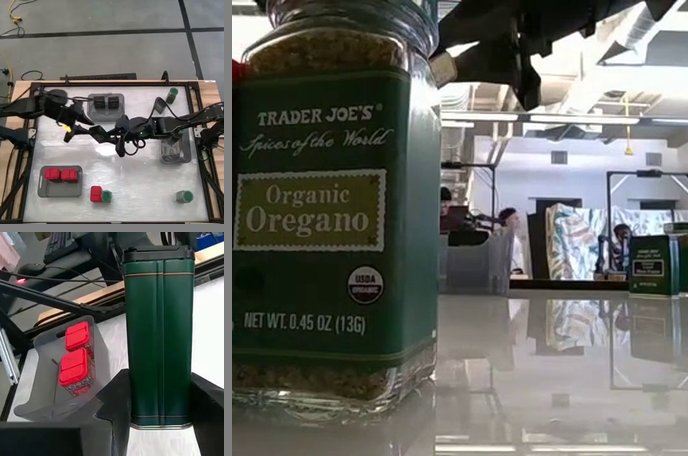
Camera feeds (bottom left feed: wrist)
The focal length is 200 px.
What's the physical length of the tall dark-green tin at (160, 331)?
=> About 8.4 centimetres.
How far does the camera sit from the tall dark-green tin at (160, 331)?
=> About 9.0 centimetres.
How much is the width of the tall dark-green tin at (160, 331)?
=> About 2.9 centimetres.
